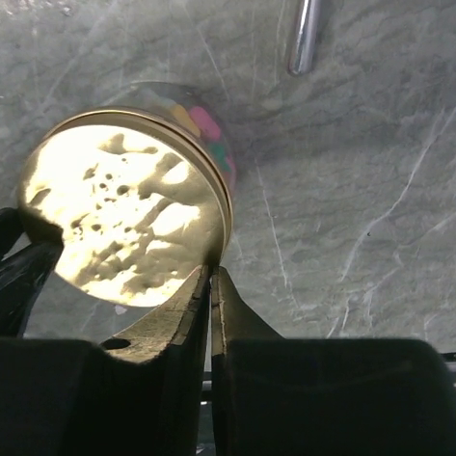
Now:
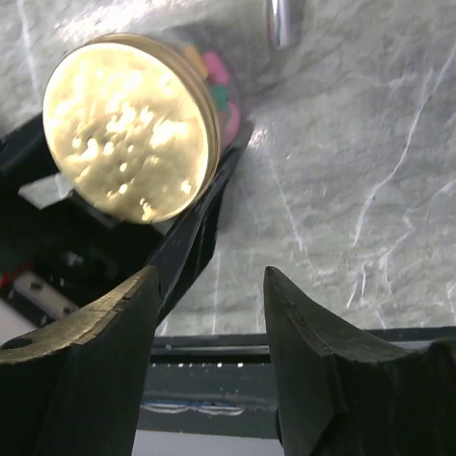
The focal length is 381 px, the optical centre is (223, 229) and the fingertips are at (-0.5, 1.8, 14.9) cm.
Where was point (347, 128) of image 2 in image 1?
[351, 163]
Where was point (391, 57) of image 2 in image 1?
[407, 93]
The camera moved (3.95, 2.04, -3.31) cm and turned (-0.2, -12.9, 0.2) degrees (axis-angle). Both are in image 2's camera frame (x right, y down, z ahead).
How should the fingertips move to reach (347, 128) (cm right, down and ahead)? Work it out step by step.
Same point in image 1: (351, 163)
Lens distortion: small
Corrected for the turn = (351, 163) rotated by (0.2, 12.9, -0.2) degrees = (456, 154)
Disparity in x = 456 − 347 = 109 px
Pixels from centre = 456 − 223 = 233 px
Depth = (focal length × move right − pixels from centre × move ahead) ÷ disparity = (381 × 3.95 − 233 × (-3.31)) ÷ 109 = (1504.95 − (-771.23)) ÷ 109 = 2276.18 ÷ 109 = 20.9 cm
Right of the camera = (x − centre x) × depth ÷ focal length = (347 − 223) × 20.9 ÷ 381 = 6.8 cm
Down from the camera = (y − centre y) × depth ÷ focal length = (128 − 229) × 20.9 ÷ 381 = -5.5 cm
Offset = (right, down, depth) − fingertips = (6.8, -5.5, 20.9) − (-0.5, 1.8, 14.9) = (7.3, -7.3, 6.0) cm
If I closed now, would that point be between the fingertips? no
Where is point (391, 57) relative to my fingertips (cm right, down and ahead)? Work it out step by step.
Same point in image 1: (407, 93)
Lens distortion: small
Corrected for the turn = (407, 93) rotated by (0.2, 12.9, -0.2) degrees = (528, 70)
Disparity in x = 528 − 391 = 137 px
Pixels from centre = 528 − 223 = 305 px
Depth = (focal length × move right − pixels from centre × move ahead) ÷ disparity = (381 × 3.95 − 305 × (-3.31)) ÷ 137 = (1504.95 − (-1009.55)) ÷ 137 = 2514.5 ÷ 137 = 18.4 cm
Right of the camera ≈ 8.2 cm
Down from the camera ≈ -8.4 cm
Offset = (right, down, depth) − fingertips = (8.2, -8.4, 18.4) − (-0.5, 1.8, 14.9) = (8.7, -10.2, 3.5) cm
If I closed now, would that point be between the fingertips? no
